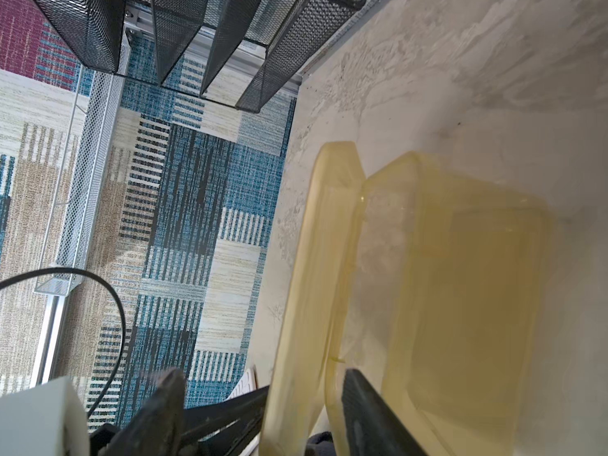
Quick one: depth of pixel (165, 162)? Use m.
0.563 meters.
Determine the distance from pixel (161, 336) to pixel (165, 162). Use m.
0.366 meters.
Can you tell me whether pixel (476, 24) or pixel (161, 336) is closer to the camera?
Pixel (476, 24).
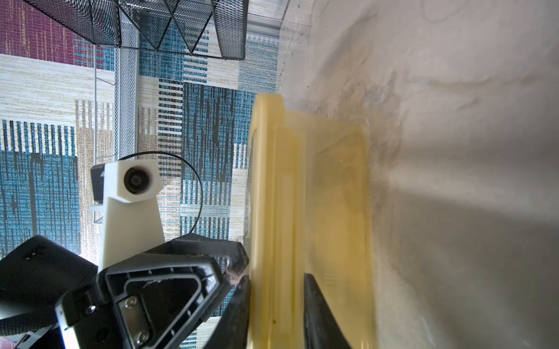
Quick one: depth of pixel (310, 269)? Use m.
0.155 meters.
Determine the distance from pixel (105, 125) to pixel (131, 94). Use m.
0.117 meters.
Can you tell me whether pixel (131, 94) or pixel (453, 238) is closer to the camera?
Pixel (453, 238).
